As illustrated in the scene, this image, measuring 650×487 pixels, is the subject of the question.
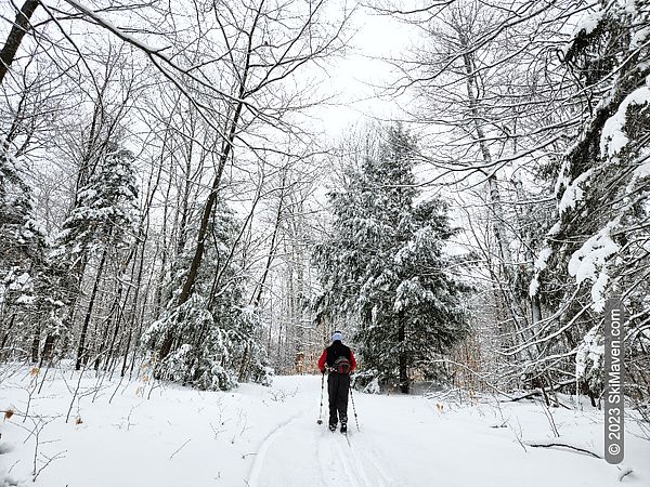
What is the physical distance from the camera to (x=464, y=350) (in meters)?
19.0

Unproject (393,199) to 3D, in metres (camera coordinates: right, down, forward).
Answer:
(2.83, -1.81, 14.43)

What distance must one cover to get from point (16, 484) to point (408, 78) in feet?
19.4

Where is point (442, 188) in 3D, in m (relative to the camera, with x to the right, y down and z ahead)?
(1.56, -0.73, 4.64)

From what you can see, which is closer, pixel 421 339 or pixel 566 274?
pixel 566 274

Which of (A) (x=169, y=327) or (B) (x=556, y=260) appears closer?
(B) (x=556, y=260)

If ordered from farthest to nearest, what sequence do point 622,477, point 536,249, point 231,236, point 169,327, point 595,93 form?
point 231,236, point 169,327, point 536,249, point 595,93, point 622,477

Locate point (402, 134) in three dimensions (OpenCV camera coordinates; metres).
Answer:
(1.73, -2.43, 7.83)

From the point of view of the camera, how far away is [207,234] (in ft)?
33.3

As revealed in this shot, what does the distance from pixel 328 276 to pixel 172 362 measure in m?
7.16

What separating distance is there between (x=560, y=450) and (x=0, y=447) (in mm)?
5714

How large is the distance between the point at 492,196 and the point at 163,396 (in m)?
7.53

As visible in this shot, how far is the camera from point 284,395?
1041 cm

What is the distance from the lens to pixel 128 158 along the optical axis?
1248 cm

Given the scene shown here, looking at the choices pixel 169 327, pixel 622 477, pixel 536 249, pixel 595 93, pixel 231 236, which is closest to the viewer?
pixel 622 477

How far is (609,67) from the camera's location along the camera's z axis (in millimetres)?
3680

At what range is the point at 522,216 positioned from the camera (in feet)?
21.3

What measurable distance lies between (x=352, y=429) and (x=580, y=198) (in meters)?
5.30

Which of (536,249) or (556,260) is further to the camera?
(536,249)

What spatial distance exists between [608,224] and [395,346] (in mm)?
10441

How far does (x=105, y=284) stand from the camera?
13688mm

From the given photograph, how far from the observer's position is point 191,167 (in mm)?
12469

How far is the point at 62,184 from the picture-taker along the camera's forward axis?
14.0m
